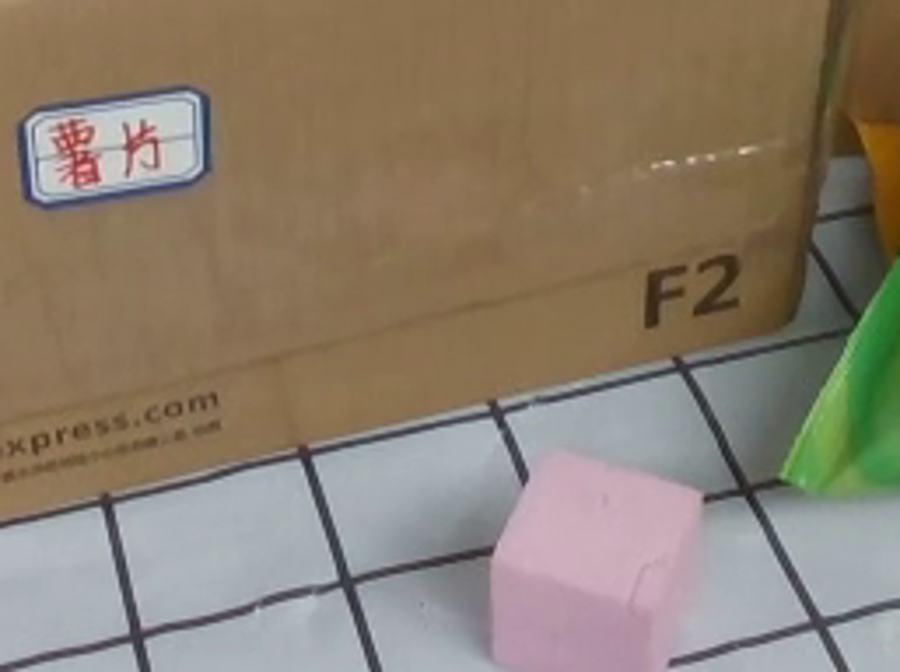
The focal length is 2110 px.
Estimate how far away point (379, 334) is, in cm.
48.5
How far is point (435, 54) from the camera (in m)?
0.431
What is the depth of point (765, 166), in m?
0.484
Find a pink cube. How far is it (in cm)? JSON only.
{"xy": [600, 540], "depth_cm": 44.0}
